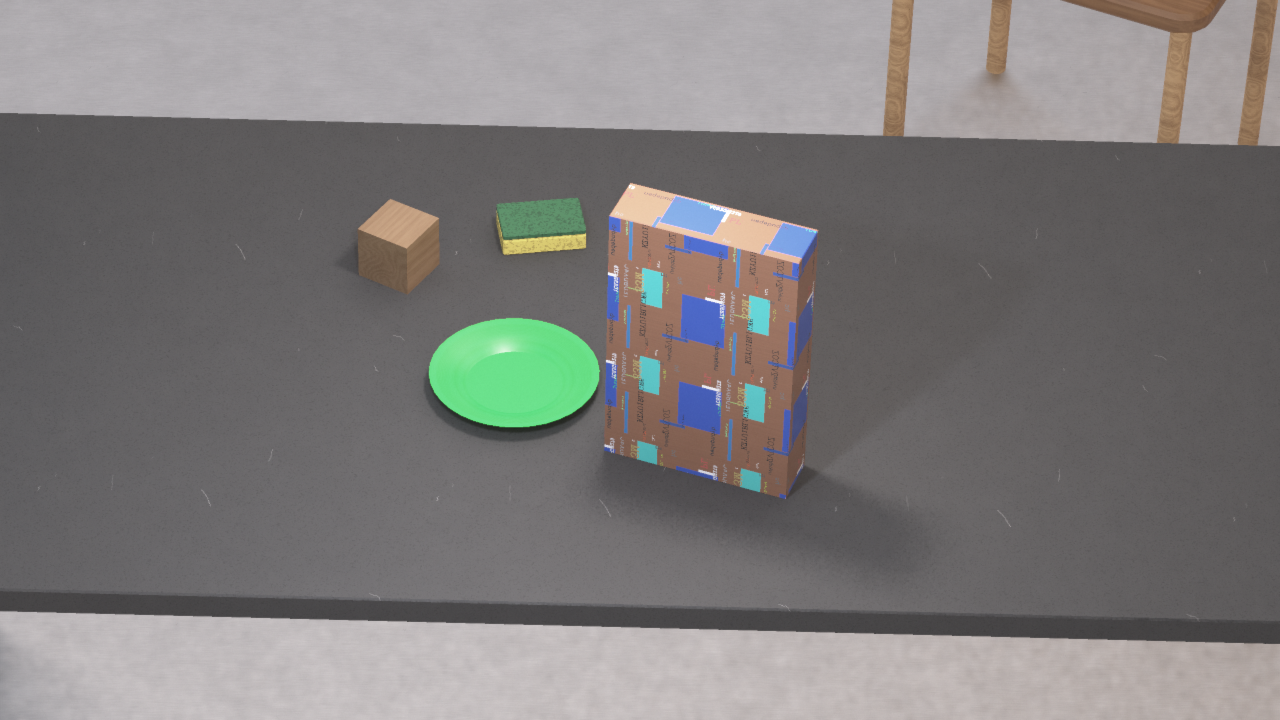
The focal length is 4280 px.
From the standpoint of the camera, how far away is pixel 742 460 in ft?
13.73

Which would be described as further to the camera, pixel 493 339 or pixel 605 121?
pixel 605 121

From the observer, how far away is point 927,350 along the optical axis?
437.8cm

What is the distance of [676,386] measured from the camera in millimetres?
4158

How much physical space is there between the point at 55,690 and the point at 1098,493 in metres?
1.45

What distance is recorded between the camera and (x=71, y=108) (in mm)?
5965

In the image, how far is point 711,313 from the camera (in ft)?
13.40

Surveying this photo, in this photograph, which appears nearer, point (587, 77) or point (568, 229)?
point (568, 229)

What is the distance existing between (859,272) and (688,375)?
39.3cm

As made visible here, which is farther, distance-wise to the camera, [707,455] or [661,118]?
[661,118]

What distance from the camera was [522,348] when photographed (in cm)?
435.7

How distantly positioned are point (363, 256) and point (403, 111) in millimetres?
1563

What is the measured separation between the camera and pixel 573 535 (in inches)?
163.29

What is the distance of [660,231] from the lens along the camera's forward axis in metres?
4.05

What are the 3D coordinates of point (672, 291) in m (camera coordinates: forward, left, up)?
(4.086, -0.031, 0.065)

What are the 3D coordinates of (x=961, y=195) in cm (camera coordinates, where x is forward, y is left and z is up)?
(458.1, -34.4, 17.6)

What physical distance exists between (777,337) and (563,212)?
49.5 cm
